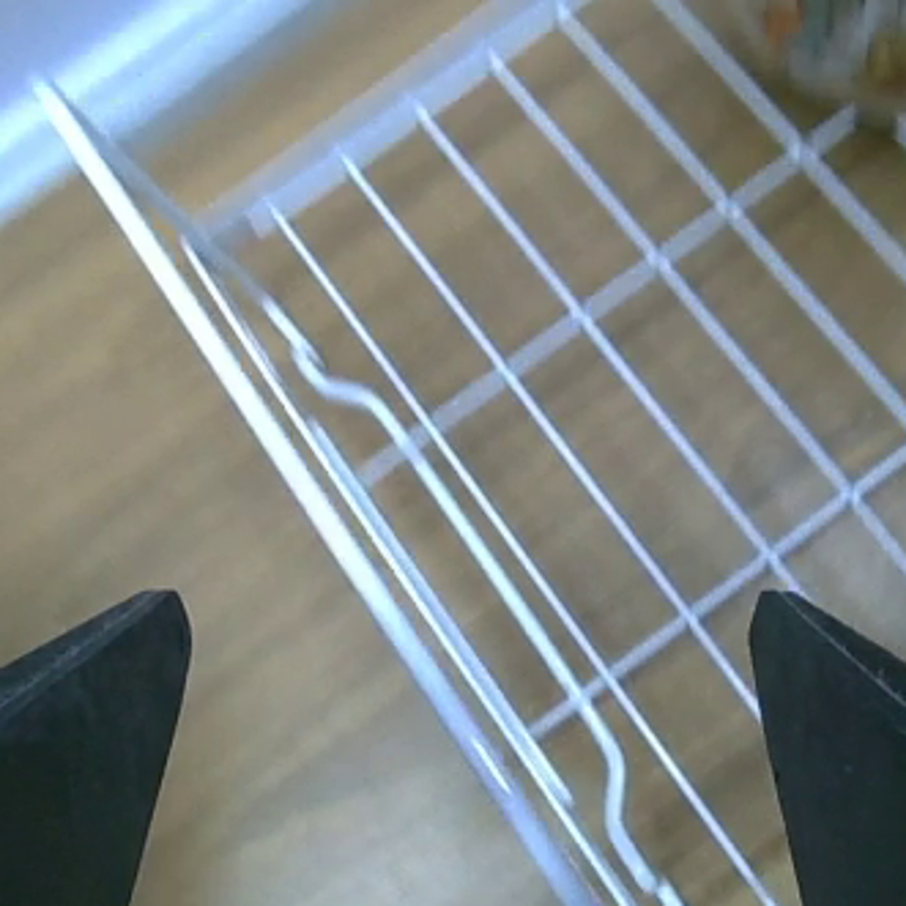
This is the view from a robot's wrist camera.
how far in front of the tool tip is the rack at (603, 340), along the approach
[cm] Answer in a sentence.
To be level with the rack at (603, 340), the gripper must still advance 17.6 cm.
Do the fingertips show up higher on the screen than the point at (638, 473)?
No.
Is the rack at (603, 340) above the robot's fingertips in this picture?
Yes.
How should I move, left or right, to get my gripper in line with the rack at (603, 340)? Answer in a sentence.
Aligning the TCP with the rack at (603, 340) requires a shift to the right.
